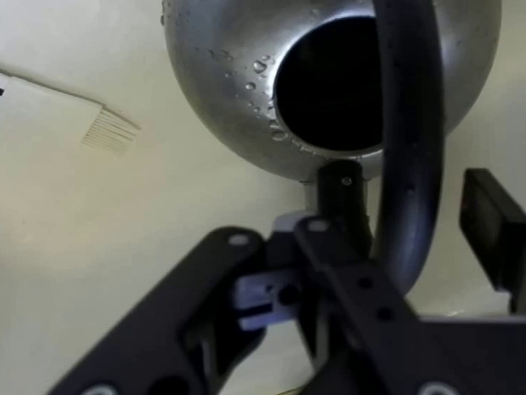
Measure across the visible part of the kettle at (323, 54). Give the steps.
True span ≈ 17.0 cm
Edges: (163, 0), (471, 105)
Apparent span = √((471 - 163)² + (105 - 0)²) = 325 px
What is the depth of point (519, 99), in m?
0.39
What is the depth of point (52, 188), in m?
0.41
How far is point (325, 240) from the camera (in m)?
0.12
